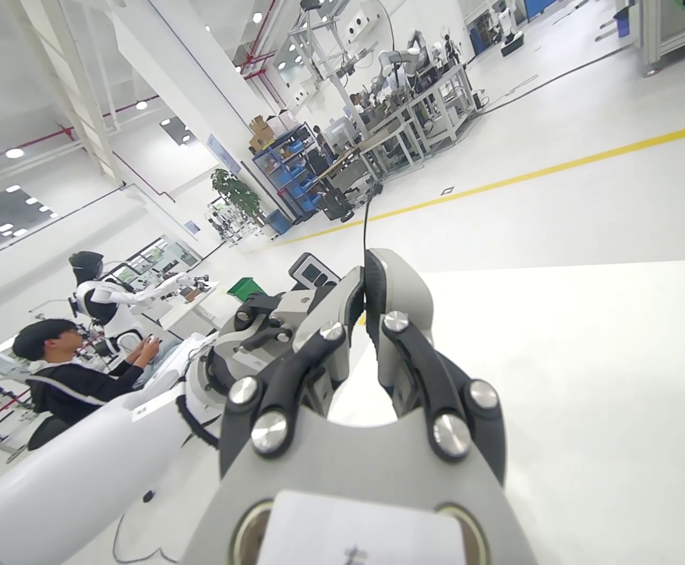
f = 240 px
From the viewpoint of this photo, the spot at (x=134, y=492) is 0.18 m away.
Between the spot at (x=145, y=265) and the spot at (x=446, y=237), the one that comes first in depth is the spot at (x=446, y=237).
The photo places the spot at (x=427, y=372) at a depth of 0.07 m.
